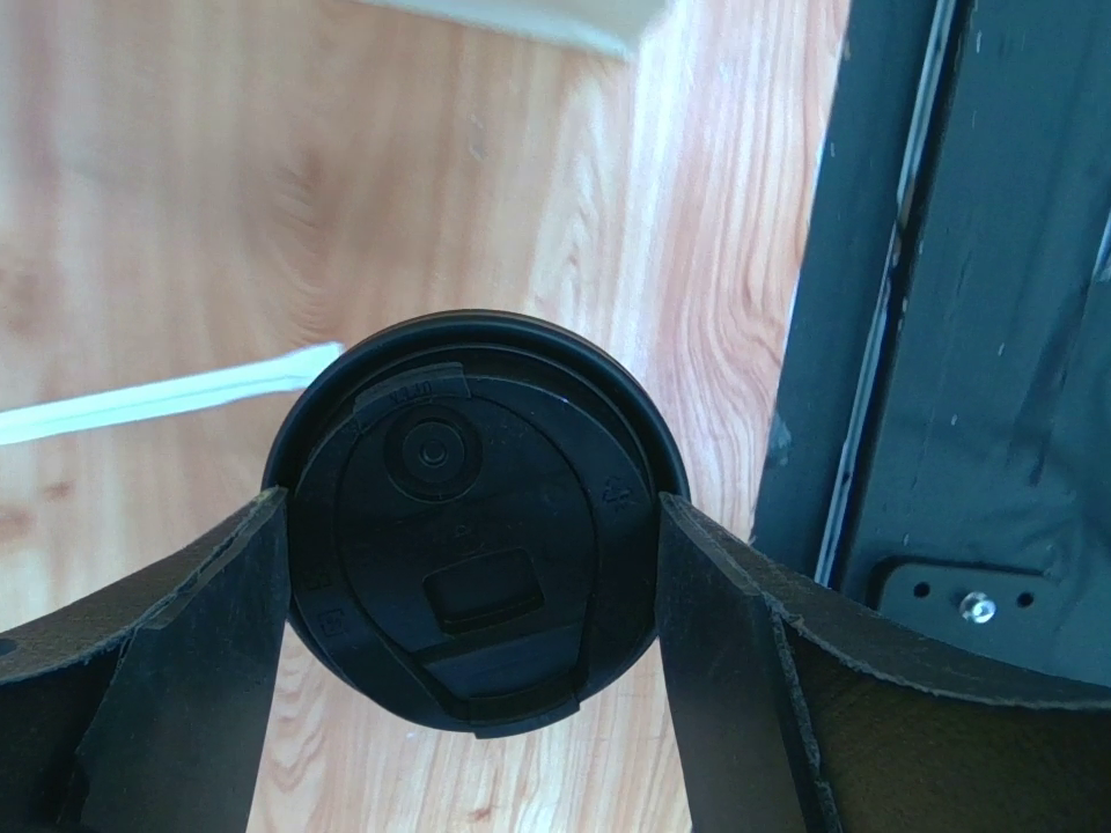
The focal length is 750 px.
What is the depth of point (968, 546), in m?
0.282
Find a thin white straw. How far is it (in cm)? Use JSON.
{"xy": [43, 417], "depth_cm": 26.8}
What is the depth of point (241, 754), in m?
0.114
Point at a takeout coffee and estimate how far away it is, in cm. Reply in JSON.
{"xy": [477, 521], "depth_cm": 14.0}
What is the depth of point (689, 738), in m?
0.123
